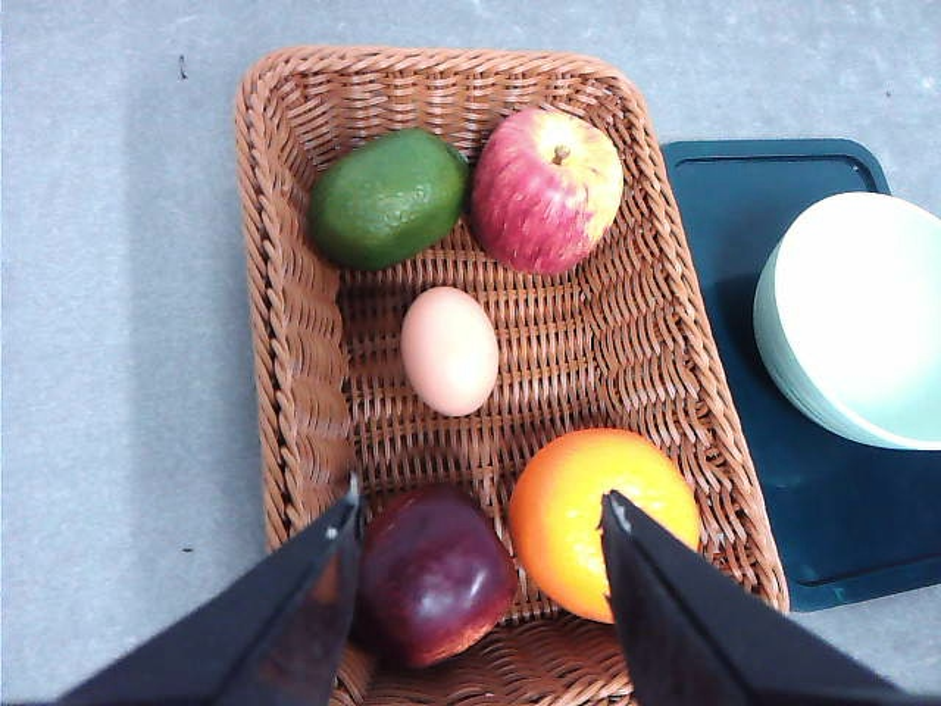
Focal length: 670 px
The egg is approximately forty-three millimetres in width.
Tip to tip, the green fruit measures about eighty-one millimetres.
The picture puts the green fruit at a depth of two hundred ninety-two millimetres.
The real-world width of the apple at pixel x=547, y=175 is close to sixty-eight millimetres.
